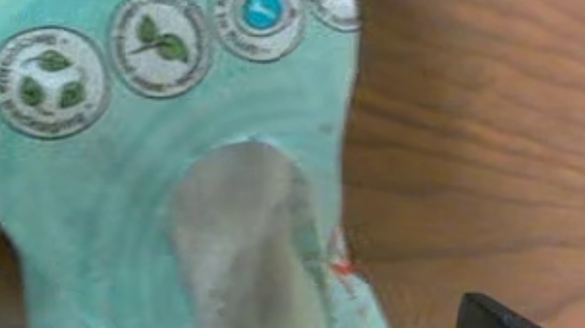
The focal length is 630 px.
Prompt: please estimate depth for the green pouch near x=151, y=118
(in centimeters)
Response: About 7.8 cm

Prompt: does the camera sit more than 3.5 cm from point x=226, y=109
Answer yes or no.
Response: Yes

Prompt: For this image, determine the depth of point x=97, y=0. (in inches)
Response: About 2.9 in

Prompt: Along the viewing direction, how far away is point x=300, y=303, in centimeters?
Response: About 9.6 cm

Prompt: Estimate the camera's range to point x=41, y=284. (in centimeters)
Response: About 7.8 cm

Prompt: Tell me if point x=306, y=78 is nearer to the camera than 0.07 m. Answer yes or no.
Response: No

